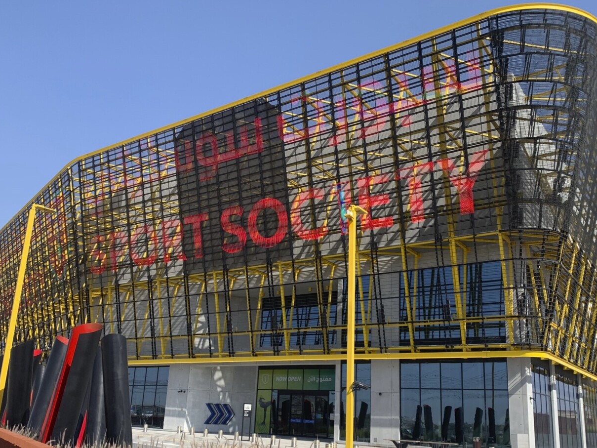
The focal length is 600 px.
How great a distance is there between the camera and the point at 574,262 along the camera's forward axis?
116 feet

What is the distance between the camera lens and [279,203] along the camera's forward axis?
39.8 meters

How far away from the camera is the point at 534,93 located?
3257 centimetres

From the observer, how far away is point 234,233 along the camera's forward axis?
4230 cm

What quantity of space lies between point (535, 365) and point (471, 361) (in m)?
3.27

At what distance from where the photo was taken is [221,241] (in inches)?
1694

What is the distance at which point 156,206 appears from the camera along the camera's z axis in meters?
47.2

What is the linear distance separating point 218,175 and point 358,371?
650 inches

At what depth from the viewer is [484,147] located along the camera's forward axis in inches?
1308

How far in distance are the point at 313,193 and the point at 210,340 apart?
42.4 feet

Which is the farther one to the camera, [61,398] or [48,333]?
[48,333]

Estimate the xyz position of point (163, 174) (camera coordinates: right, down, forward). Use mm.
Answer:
(-10478, -3823, 46532)

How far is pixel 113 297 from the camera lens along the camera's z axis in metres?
53.4

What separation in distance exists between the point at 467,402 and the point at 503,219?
1000cm

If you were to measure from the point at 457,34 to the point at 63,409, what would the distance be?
87.5ft

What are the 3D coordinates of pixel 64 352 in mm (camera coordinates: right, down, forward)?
(-7797, 4277, 20009)

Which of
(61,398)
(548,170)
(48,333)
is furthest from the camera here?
(48,333)

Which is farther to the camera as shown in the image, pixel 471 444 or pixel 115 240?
pixel 115 240

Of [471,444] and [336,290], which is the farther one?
[336,290]

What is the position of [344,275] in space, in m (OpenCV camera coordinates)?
(2.99, 3.35, 39.23)

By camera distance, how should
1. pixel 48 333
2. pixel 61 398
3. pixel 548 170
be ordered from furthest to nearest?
pixel 48 333, pixel 548 170, pixel 61 398

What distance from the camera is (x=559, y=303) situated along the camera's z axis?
34.0m

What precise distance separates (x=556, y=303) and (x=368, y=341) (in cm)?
1096
